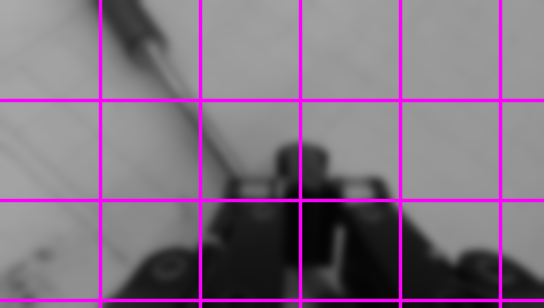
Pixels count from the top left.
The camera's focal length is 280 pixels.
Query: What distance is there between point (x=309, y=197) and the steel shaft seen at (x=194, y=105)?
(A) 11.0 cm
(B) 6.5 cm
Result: B
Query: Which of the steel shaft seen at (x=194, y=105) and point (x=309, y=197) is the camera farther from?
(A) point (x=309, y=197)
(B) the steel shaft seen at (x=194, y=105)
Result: B
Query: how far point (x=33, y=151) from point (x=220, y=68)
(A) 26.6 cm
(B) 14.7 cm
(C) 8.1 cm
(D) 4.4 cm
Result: C
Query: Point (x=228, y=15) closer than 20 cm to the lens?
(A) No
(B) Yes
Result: B
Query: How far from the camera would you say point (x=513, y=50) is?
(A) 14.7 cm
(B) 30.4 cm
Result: A
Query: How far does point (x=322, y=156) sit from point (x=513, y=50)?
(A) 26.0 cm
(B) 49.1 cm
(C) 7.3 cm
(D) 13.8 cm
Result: D
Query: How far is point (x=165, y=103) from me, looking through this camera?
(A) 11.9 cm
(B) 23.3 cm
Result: A
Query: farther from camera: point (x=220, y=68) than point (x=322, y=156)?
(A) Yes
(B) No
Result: A
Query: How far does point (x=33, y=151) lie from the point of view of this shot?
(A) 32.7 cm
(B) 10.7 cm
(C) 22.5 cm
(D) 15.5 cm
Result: B
